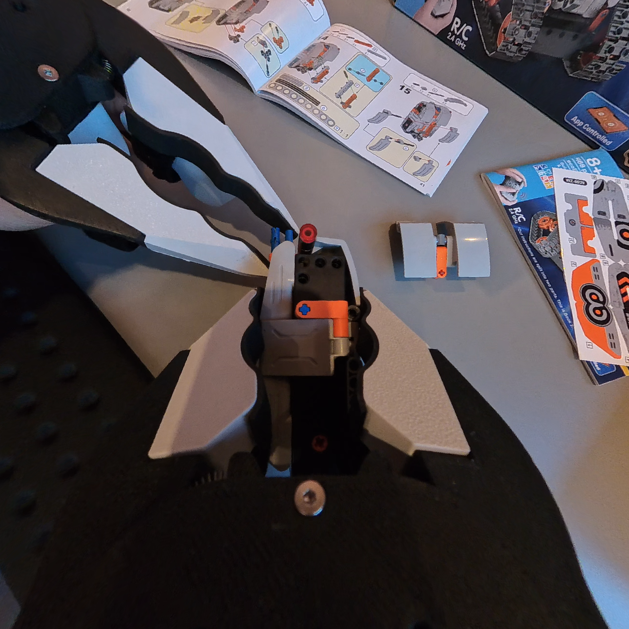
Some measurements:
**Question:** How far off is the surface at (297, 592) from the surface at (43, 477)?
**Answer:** 17.2 cm.

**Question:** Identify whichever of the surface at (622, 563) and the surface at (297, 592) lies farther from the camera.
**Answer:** The surface at (622, 563).

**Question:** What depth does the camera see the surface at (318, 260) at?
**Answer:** 12.9 cm.

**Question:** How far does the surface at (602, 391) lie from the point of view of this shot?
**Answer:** 18.5 cm.

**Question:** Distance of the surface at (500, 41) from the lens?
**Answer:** 24.7 cm.

